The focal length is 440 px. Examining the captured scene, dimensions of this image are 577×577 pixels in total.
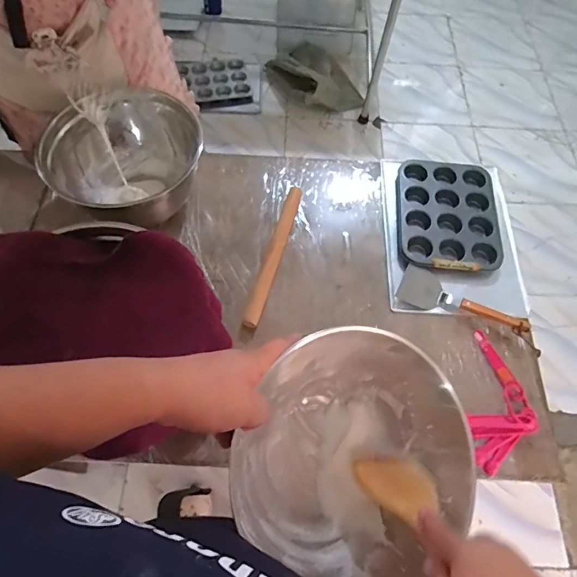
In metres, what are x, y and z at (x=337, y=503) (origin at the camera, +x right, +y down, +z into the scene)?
(0.051, 0.222, 0.452)

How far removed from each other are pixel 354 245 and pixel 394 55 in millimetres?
1488

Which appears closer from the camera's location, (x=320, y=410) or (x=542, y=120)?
(x=320, y=410)

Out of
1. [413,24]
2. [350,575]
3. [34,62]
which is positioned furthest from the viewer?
[413,24]

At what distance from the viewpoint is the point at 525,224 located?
160.4 cm

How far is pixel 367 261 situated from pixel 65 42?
640 millimetres

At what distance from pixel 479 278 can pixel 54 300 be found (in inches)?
28.59

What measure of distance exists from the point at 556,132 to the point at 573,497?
1.389 m

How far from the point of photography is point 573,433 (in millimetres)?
1278

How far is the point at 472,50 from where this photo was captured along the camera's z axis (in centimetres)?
201.5

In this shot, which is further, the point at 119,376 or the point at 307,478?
the point at 307,478

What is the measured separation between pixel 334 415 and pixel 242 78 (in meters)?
1.722

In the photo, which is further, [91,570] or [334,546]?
[334,546]

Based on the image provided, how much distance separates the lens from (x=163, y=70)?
878 mm

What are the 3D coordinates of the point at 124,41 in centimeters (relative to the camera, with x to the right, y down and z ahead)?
(-29.6, -44.5, 78.0)

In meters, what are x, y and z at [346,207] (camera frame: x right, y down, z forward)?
(0.115, -0.161, 0.869)

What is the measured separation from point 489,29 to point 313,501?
7.699 ft

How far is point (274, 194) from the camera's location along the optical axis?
0.884 metres

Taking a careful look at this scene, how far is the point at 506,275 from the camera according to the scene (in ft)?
2.639

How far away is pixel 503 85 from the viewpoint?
1.852 m

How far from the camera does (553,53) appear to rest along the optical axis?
1993mm

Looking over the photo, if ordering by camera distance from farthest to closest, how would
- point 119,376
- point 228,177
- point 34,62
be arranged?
point 228,177, point 34,62, point 119,376

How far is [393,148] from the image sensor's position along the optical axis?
174.1 cm
